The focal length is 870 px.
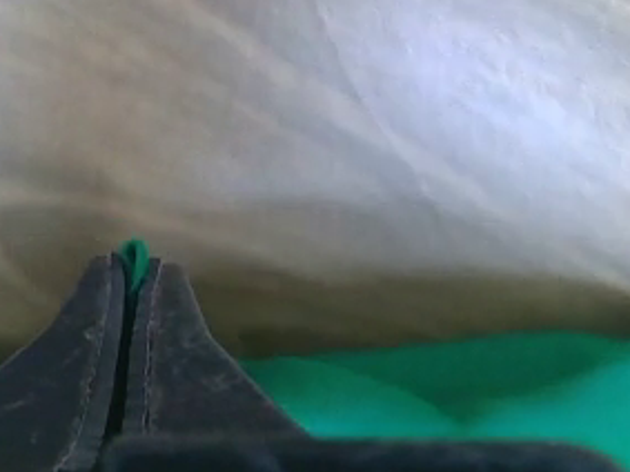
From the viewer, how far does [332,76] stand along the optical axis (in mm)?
166

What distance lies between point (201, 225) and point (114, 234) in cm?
1.7

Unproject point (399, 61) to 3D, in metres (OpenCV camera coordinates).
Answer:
(0.016, -0.033, 0.167)

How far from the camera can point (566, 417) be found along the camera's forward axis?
0.662 feet

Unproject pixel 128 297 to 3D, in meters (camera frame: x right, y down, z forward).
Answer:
(-0.027, 0.009, 0.122)

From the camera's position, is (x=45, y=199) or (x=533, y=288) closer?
(x=45, y=199)

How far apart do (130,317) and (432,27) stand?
0.086 metres

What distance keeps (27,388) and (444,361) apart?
0.120 m

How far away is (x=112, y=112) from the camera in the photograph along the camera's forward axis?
15.9 cm

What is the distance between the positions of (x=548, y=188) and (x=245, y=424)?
12.0 centimetres

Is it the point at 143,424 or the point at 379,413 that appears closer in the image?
the point at 143,424

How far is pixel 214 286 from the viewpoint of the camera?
0.178 m

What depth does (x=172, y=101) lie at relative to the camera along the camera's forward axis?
0.527 ft

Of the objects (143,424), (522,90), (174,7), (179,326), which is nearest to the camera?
(143,424)

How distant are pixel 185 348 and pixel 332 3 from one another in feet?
0.273

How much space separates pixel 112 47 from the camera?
15.4cm

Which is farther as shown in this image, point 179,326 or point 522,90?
point 522,90

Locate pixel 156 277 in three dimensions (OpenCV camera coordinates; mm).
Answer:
(-24, 6, 130)

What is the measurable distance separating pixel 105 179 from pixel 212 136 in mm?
22

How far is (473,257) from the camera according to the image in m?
0.188

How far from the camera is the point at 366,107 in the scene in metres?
0.170

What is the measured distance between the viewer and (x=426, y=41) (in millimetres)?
167

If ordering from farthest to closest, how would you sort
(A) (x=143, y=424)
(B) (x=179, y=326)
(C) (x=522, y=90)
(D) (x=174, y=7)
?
(C) (x=522, y=90)
(D) (x=174, y=7)
(B) (x=179, y=326)
(A) (x=143, y=424)
